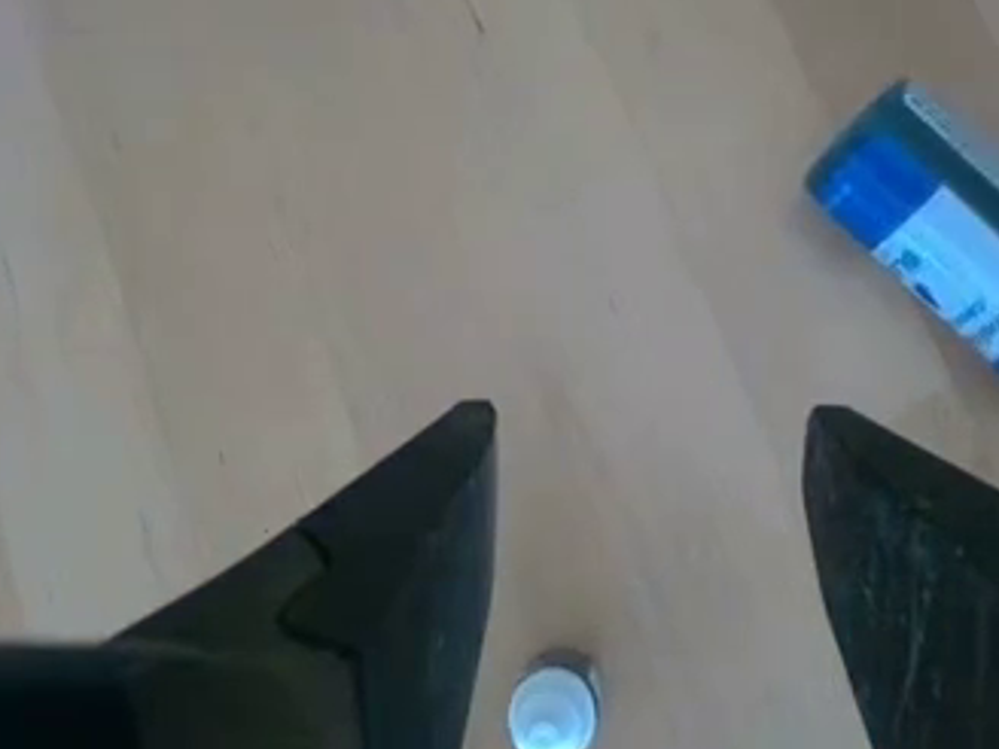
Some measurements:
In the image, the sideways direction away from the blue-labelled bottle for the gripper is left.
If the robot picked up the blue-labelled bottle, it would carry it to the white cap at pixel (555,710) by moving it to the left in the frame.
The answer for where the blue-labelled bottle is vertically in the image relative to the white cap at pixel (555,710) is up.
